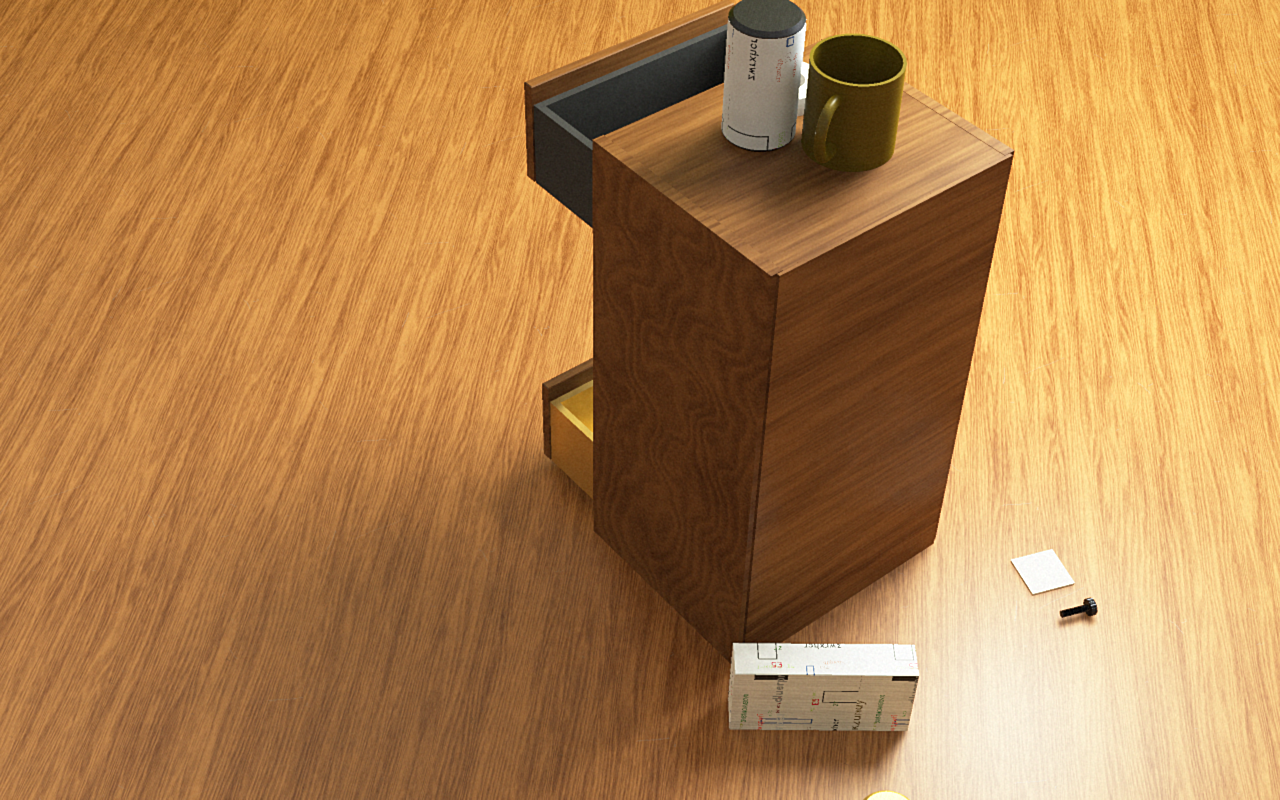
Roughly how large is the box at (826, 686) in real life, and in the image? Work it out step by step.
Physical span ≈ 17.9 cm
Opposite edges: (729, 686), (916, 687)
Span in the image = √((916 - 729)² + (687 - 686)²) = 187 px
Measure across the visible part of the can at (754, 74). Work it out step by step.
Physical span ≈ 6.4 cm
Opposite edges: (725, 73), (800, 77)
Span in the image = √((800 - 725)² + (77 - 73)²) = 75 px
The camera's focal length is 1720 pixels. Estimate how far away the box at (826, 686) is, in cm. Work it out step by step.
Depth = focal length · physical span / span in the image = 1720 · 17.9 / 187 = 164.6 cm
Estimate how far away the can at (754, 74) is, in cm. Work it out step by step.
Depth = focal length · physical span / span in the image = 1720 · 6.4 / 75 = 146.8 cm
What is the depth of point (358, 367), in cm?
206.1
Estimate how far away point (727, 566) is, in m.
1.664
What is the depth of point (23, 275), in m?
2.174
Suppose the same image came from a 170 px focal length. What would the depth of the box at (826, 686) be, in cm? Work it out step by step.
Depth = focal length · physical span / span in the image = 170 · 17.9 / 187 = 16.3 cm
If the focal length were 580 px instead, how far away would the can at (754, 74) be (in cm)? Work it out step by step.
Depth = focal length · physical span / span in the image = 580 · 6.4 / 75 = 49.5 cm
